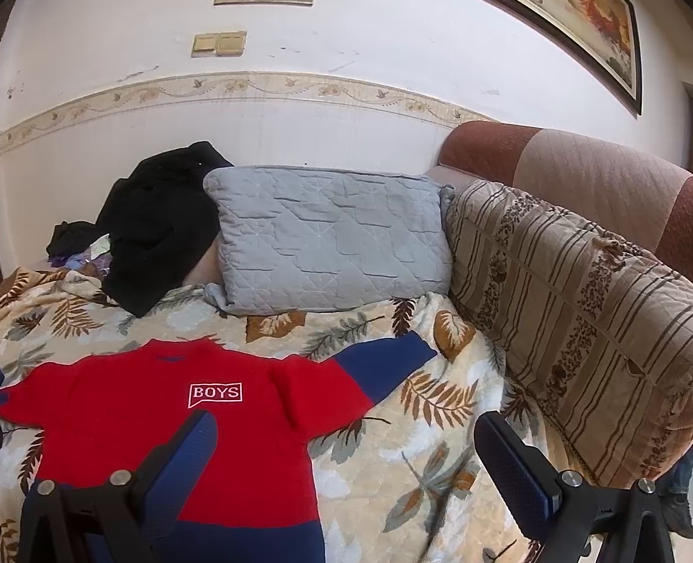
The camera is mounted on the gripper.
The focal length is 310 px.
Note to self: check how much farther point (282, 176) is from the camera than point (478, 537). Measure in cm.
By about 43.8 centimetres.
Need depth of point (493, 342) from the camera. Measure in cm.
It's about 61.3 centimetres away.
Distance of point (423, 70) from the lens? Measure in cm.
Point (423, 70) sits about 89.8 centimetres away.
quick q: point (241, 163) farther from cam than point (201, 285)?
yes
Camera-to-point (187, 82) range? Measure in cm.
Roughly 75.4 centimetres from the viewpoint.
